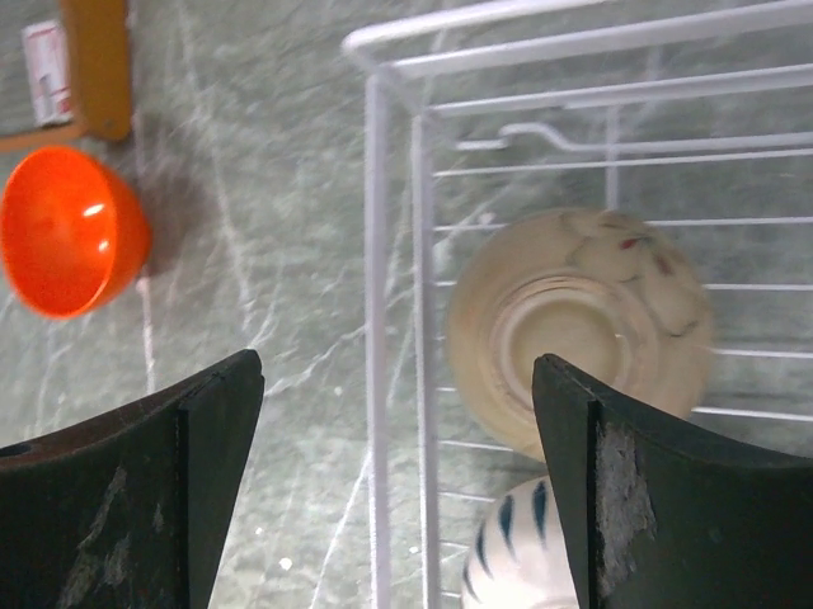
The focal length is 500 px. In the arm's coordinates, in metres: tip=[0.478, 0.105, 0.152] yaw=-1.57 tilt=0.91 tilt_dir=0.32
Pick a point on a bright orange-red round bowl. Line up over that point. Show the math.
Bright orange-red round bowl: at (74, 229)
Where the gripper would land: (450, 341)
Gap right in the image: about -0.305 m
Gap up in the image: about 0.060 m
Image right, in the arm's axes = (cos(yaw), sin(yaw)) = (cos(-1.57), sin(-1.57)) = (0.001, -1.000)
Image up, in the arm's axes = (-sin(yaw), cos(yaw)) = (1.000, 0.001)
Move = gap right * image right + gap up * image up = -0.305 * (0.001, -1.000) + 0.060 * (1.000, 0.001) = (0.060, 0.305) m
Target = tip + move = (0.478, 0.105) + (0.060, 0.305) = (0.538, 0.410) m
Length of the move = sqrt(0.060^2 + 0.305^2) = 0.311 m
Lined up before the move (within 0.02 m)? 0.311 >= 0.02, so no
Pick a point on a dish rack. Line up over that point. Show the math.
Dish rack: at (501, 127)
Where the gripper would land: (450, 341)
Gap right in the image: about -0.002 m
Gap up in the image: about 0.108 m
Image right, in the arm's axes = (cos(yaw), sin(yaw)) = (cos(-1.57), sin(-1.57)) = (0.001, -1.000)
Image up, in the arm's axes = (-sin(yaw), cos(yaw)) = (1.000, 0.001)
Move = gap right * image right + gap up * image up = -0.002 * (0.001, -1.000) + 0.108 * (1.000, 0.001) = (0.108, 0.002) m
Target = tip + move = (0.478, 0.105) + (0.108, 0.002) = (0.586, 0.107) m
Length of the move = sqrt(0.108^2 + 0.002^2) = 0.108 m
Lined up before the move (within 0.02 m)? 0.108 >= 0.02, so no
